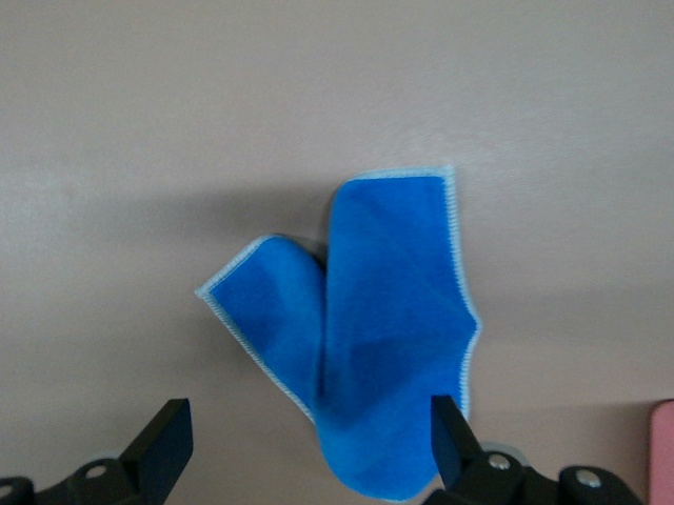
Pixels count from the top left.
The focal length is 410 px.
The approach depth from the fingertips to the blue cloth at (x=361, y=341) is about 3.3 in.
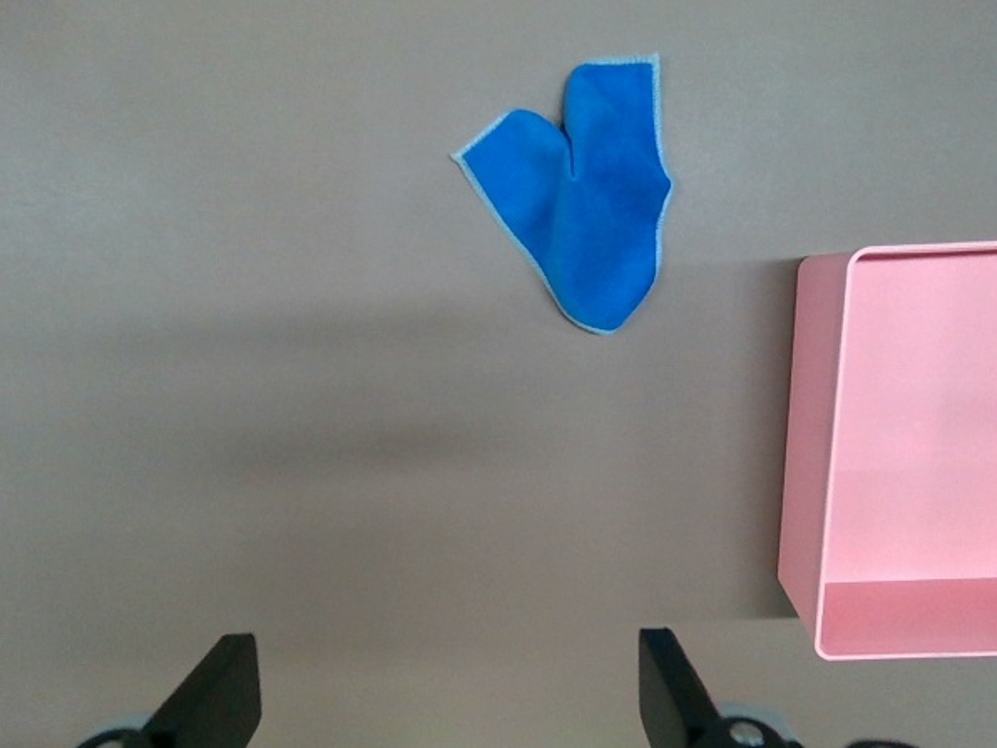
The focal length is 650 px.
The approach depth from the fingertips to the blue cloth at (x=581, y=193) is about 14.9 in.
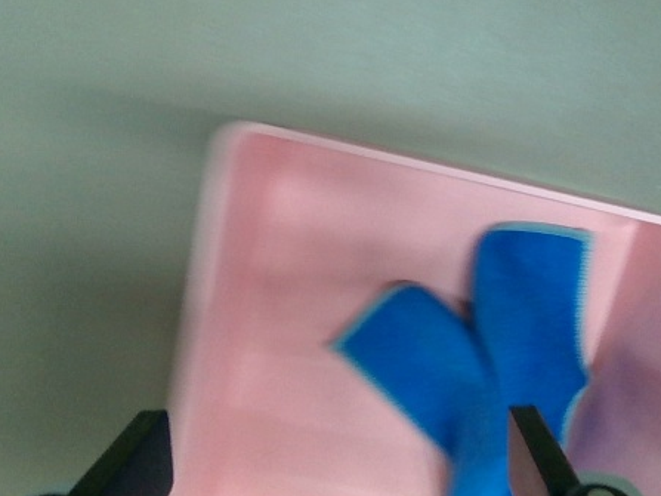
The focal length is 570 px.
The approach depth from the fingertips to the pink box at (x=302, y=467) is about 7.8 in.
